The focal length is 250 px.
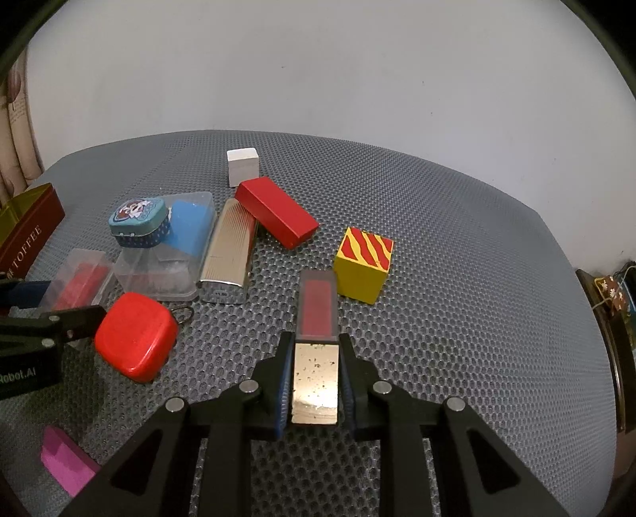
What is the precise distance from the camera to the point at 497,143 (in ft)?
0.977

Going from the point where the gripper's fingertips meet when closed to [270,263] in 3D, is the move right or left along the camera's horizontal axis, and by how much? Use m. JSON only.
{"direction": "left", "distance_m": 0.034}

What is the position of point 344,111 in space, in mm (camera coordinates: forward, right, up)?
(313, 39, 243)

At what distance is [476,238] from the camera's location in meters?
0.224

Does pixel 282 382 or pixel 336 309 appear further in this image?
pixel 336 309

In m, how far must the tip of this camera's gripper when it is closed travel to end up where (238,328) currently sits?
0.048

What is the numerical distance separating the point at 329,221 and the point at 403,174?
15.7cm

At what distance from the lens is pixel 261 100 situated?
0.304 meters

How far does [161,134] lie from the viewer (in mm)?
331

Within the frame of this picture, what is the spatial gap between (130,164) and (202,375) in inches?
13.26

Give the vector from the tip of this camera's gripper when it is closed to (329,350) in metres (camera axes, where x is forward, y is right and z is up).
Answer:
(-0.029, 0.004, 0.002)

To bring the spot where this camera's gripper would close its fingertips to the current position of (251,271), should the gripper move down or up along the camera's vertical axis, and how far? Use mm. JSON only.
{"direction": "up", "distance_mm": 36}

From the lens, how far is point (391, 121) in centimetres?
31.5

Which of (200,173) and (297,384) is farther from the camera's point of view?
(200,173)

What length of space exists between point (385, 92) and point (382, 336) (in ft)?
1.120

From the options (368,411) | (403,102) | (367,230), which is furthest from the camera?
(403,102)

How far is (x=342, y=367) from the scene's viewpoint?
94mm

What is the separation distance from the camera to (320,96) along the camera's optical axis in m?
0.296

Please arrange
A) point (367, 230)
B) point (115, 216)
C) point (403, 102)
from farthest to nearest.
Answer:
point (403, 102) → point (367, 230) → point (115, 216)

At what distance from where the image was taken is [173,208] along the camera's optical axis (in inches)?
5.84

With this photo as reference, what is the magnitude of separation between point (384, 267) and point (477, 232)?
7.14 inches

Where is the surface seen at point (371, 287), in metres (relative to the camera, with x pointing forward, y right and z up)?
(0.143, 0.032, -0.010)

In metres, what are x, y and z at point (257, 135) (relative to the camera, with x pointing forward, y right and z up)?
(0.322, -0.093, 0.206)

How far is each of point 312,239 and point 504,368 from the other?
181mm

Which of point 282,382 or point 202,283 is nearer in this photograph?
point 282,382

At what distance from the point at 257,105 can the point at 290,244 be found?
0.972 ft

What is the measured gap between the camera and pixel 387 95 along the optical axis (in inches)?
11.15
